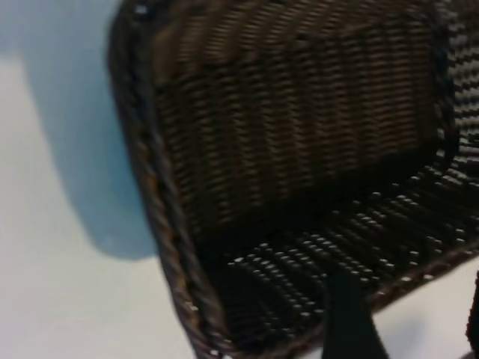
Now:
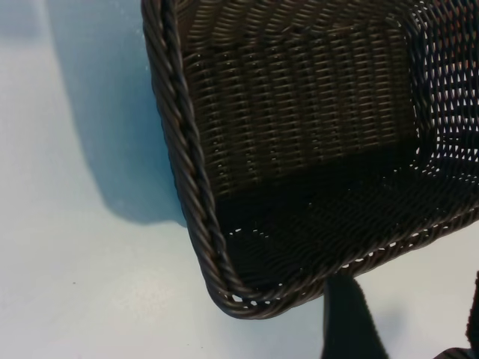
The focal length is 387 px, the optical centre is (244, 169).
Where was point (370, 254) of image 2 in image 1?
[381, 293]
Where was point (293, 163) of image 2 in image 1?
[301, 181]
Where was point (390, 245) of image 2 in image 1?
[404, 280]
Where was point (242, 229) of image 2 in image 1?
[244, 258]
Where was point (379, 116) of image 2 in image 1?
[398, 120]
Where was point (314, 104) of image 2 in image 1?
[324, 116]
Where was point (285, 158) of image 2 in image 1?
[291, 176]
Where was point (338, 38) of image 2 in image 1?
[351, 39]
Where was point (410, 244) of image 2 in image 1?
[428, 276]
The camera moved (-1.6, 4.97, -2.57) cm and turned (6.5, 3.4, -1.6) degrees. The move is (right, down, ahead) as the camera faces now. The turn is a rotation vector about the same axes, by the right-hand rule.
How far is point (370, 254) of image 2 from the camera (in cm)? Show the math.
Same point in image 1: (381, 293)
Lens distortion: small
With the camera's turn undone = (381, 293) rotated by (-6.5, -3.4, 1.6) degrees = (357, 344)
Parallax in y = 344 - 254 = 90 px
Pixels from centre = 344 - 169 = 175 px
Depth = (focal length × move down - pixels from centre × move ahead) / parallax = (387 × 4.97 - 175 × (-2.57)) / 90 = (1923.39 - (-449.75)) / 90 = 2373.14 / 90 = 26.4 cm
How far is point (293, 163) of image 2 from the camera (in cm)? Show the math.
Same point in image 1: (301, 181)
Lens distortion: small
With the camera's turn undone = (301, 181) rotated by (-6.5, -3.4, 1.6) degrees = (277, 226)
Parallax in y = 226 - 163 = 63 px
Pixels from centre = 226 - 169 = 57 px
Depth = (focal length × move down - pixels from centre × move ahead) / parallax = (387 × 4.97 - 57 × (-2.57)) / 63 = (1923.39 - (-146.49)) / 63 = 2069.88 / 63 = 32.9 cm
